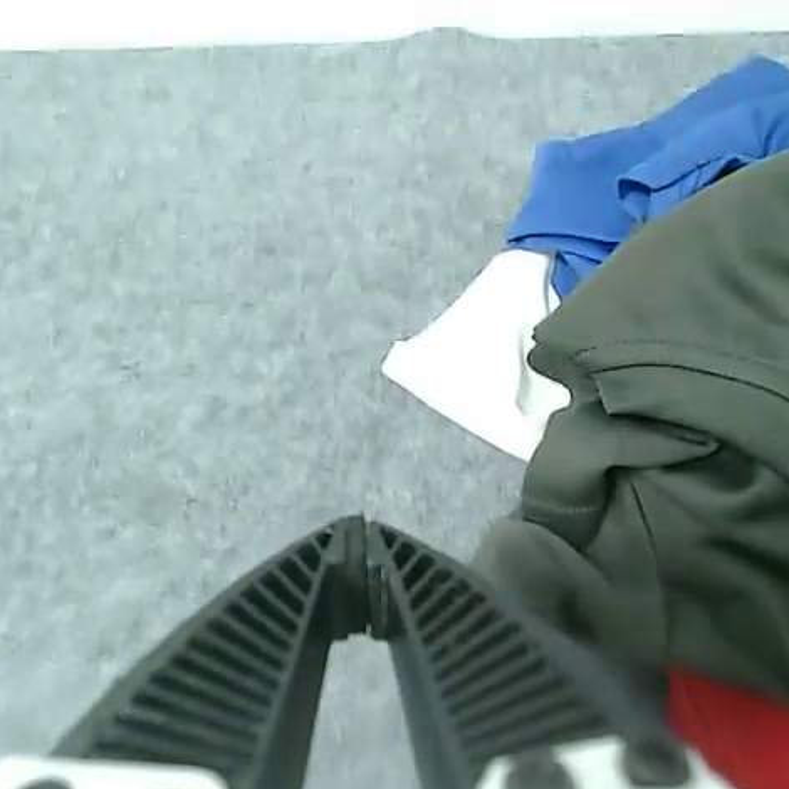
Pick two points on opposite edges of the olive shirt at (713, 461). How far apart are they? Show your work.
Physical size ≈ 14.5 cm
Edge pixels: (713, 185), (713, 677)
Size in pixels = 677 - 185 = 492 px
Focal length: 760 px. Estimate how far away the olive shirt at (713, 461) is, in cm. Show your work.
Depth = focal length · physical size / size in pixels = 760 · 14.5 / 492 = 22.4 cm
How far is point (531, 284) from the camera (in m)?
0.34
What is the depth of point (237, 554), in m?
0.28
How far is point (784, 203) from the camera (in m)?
0.22
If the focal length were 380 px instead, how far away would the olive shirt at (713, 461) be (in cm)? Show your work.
Depth = focal length · physical size / size in pixels = 380 · 14.5 / 492 = 11.2 cm
